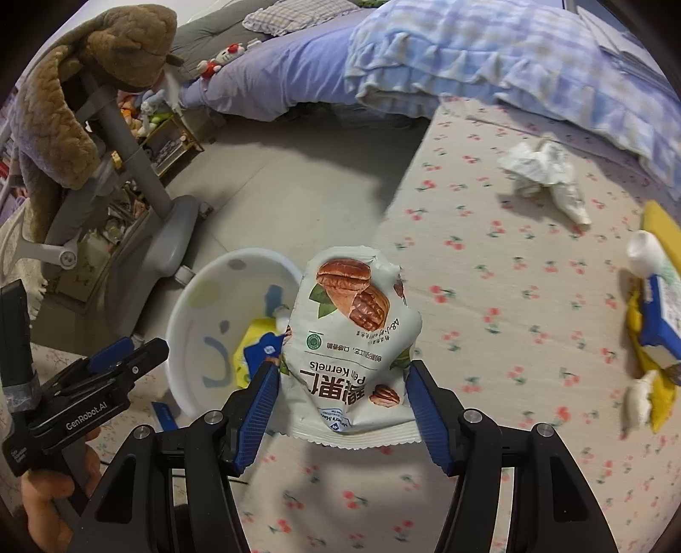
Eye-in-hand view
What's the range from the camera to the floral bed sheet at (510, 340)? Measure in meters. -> 0.151 meters
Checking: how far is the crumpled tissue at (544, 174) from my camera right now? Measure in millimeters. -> 145 millimeters
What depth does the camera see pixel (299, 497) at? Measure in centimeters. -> 14.7 centimeters
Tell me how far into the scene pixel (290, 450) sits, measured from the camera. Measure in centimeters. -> 16.5 centimeters
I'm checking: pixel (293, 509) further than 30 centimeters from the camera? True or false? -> false
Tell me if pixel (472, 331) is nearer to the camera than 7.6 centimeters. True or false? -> false
